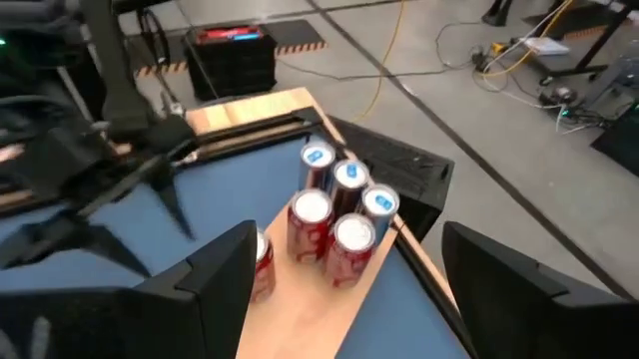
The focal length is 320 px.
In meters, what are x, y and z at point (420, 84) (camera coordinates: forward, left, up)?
(2.503, -0.756, 0.755)

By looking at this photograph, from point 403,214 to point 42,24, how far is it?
1.012 metres

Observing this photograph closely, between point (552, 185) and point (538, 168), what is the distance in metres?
0.150

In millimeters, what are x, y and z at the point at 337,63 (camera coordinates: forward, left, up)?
(2544, -113, 932)

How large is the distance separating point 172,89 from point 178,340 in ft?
7.310

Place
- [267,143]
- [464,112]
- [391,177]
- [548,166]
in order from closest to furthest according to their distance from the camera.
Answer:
[267,143] → [391,177] → [548,166] → [464,112]

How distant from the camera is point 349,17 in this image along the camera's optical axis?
3027mm

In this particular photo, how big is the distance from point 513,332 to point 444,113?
2429 millimetres

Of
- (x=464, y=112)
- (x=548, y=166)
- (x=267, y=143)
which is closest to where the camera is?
(x=267, y=143)

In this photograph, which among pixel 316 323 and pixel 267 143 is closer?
pixel 316 323

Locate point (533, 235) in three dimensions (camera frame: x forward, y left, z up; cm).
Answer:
(166.5, -109.4, -28.5)

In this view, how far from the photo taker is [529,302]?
6.6cm

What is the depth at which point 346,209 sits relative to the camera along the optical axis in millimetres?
482

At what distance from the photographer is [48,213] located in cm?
55.5

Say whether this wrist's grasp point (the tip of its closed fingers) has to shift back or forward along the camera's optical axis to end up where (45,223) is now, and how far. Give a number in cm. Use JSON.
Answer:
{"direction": "forward", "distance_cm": 16.9}

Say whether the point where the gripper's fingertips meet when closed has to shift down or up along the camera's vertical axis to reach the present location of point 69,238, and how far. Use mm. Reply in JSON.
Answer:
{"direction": "down", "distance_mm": 32}

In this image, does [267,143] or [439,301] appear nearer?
[439,301]

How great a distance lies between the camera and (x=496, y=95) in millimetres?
2531

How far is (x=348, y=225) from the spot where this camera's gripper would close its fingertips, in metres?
0.323

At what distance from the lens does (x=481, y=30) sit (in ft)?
10.673

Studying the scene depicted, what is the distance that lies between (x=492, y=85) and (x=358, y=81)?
44.84 inches

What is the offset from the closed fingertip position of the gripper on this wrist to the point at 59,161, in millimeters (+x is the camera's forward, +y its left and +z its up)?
(153, 228, 35)

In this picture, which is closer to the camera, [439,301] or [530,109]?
[439,301]

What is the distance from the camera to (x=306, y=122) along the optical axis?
770 mm

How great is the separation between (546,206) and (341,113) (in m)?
1.335

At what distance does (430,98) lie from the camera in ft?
7.867

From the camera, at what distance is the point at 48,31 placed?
279 mm
